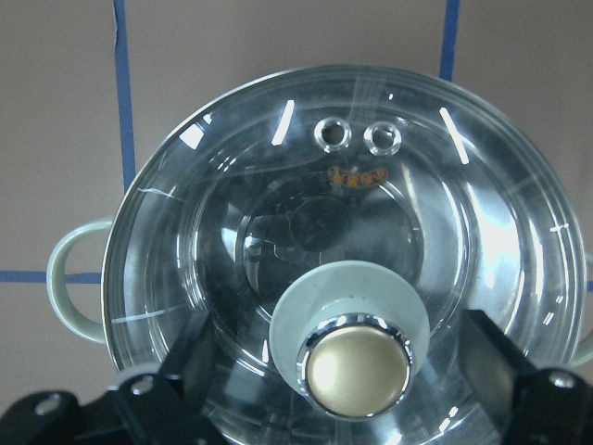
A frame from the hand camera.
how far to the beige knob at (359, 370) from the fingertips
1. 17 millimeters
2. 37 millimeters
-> 1
